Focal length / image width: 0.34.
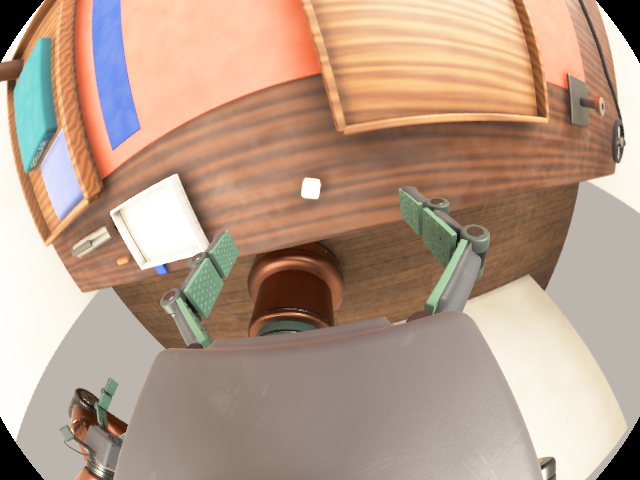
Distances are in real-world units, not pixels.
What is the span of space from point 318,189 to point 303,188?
0.02m

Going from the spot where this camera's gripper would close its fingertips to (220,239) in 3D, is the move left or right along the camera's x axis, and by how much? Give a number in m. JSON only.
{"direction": "left", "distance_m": 0.071}

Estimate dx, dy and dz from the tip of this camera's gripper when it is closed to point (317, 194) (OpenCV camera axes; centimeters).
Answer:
(0.2, -4.2, 9.6)

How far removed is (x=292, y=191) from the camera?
28.5 centimetres

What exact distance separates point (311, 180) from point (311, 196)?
0.065 feet

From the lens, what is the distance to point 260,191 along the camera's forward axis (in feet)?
0.93

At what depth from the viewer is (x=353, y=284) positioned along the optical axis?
1.32 meters

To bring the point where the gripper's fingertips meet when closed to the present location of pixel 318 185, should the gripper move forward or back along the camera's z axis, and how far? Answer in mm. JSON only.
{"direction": "forward", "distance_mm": 91}

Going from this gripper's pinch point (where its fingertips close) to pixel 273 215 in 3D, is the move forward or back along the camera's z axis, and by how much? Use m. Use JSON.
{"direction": "forward", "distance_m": 0.132}

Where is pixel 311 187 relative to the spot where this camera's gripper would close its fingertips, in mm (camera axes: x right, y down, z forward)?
(-5, -50, 91)

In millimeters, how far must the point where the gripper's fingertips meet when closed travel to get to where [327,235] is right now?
151

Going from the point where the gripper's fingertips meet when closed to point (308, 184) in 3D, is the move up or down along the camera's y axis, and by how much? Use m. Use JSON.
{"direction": "up", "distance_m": 0.053}

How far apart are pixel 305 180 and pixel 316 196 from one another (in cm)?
2.4

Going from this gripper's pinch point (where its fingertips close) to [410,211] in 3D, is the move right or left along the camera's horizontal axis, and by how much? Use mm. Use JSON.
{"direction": "right", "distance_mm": 67}

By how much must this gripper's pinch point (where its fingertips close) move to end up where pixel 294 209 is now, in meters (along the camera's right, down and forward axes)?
(-0.030, -0.028, 0.128)

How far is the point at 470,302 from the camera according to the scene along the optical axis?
4.755 ft

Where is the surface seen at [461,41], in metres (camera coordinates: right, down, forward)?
(0.181, -0.254, 0.157)

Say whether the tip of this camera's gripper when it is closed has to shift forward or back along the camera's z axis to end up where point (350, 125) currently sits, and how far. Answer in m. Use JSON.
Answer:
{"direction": "forward", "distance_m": 0.038}

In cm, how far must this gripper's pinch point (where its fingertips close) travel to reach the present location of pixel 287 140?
14.0

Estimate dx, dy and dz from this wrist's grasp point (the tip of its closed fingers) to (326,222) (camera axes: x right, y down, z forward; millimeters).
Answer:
(14, -11, 139)
